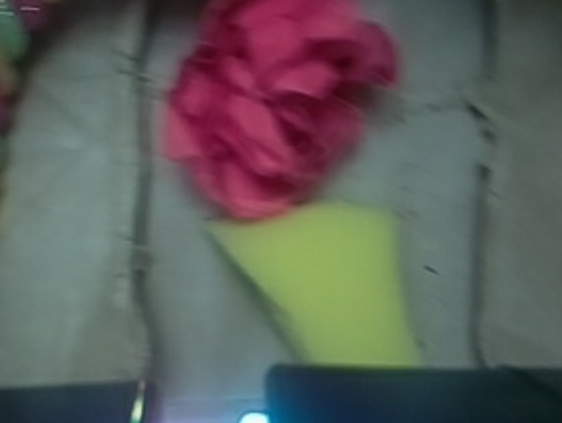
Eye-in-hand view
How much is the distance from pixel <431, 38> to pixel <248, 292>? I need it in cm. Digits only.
9.2
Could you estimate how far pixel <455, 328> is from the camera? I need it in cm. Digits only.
20.2
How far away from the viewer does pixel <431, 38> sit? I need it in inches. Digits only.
7.9
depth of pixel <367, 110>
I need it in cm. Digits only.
19.9
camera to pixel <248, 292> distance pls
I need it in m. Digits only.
0.194
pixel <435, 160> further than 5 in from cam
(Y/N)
Y
